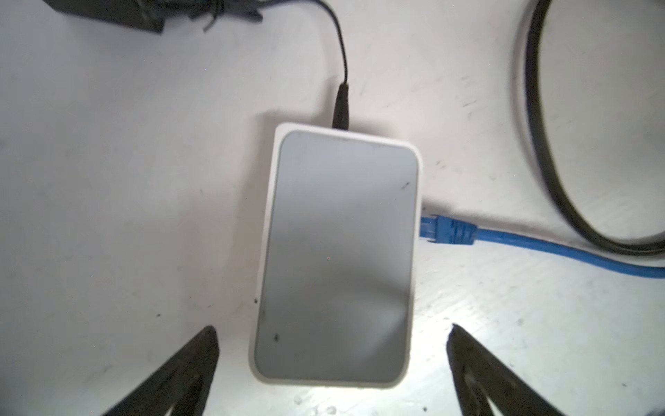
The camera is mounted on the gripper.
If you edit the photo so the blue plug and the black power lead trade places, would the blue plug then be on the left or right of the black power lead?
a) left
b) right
a)
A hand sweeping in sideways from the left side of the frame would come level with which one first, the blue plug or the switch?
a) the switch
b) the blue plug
a)
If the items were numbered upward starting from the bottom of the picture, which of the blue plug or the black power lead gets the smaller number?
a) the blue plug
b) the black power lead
a)
